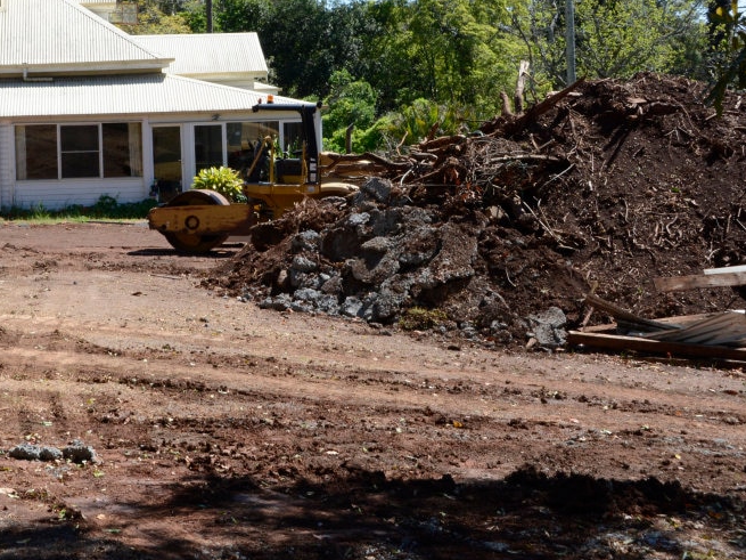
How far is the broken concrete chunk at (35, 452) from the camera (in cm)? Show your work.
Edge pixels: (8, 451), (63, 454)
Actual size ≈ 37.0 cm
Size in pixels = sqrt((63 - 8)^2 + (454 - 451)^2) = 55 px
Focal length ≈ 1100 px
Depth = focal length * actual size / size in pixels = 1100 * 37.0 / 55 = 740.0 cm
